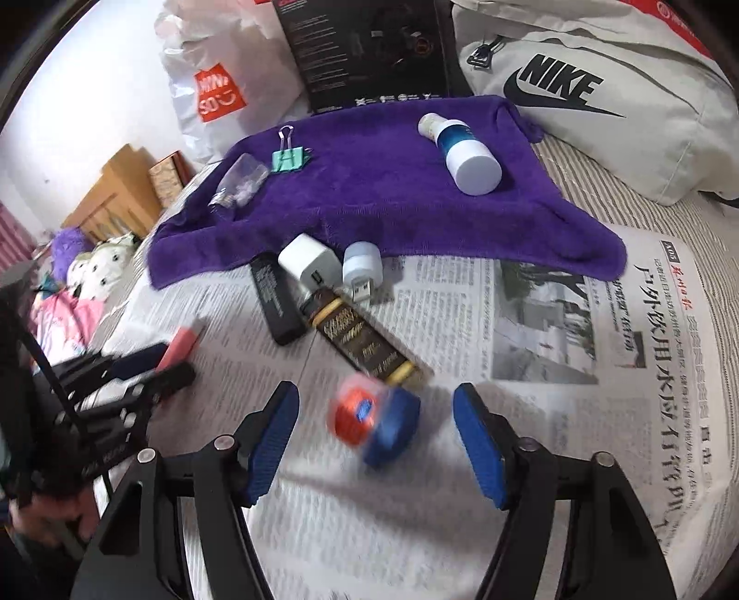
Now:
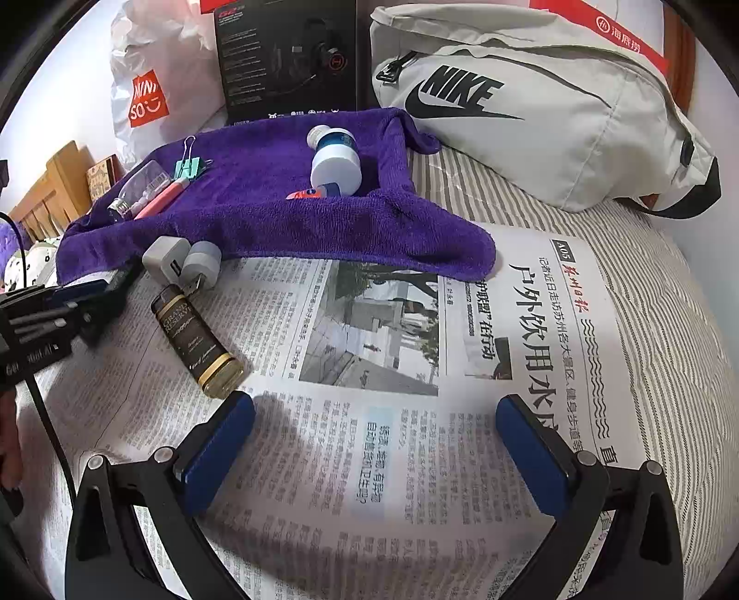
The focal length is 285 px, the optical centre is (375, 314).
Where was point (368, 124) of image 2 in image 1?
[474, 112]
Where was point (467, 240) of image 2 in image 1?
[606, 244]
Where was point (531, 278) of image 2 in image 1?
[651, 278]
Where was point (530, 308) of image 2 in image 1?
[653, 306]
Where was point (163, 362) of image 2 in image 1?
[333, 370]
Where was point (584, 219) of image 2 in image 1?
[675, 213]
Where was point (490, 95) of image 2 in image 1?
[591, 90]
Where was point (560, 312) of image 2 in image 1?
[673, 310]
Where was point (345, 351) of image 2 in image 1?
[525, 349]
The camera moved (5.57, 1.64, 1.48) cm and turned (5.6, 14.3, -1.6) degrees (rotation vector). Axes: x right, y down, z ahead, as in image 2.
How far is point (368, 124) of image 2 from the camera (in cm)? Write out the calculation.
Match in image 1: (474, 112)
Lens distortion: too large to triangulate
Estimated depth ≈ 25.4 cm
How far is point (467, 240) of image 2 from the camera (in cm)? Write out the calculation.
Match in image 1: (606, 244)
Lens distortion: too large to triangulate
Estimated depth ≈ 13.8 cm
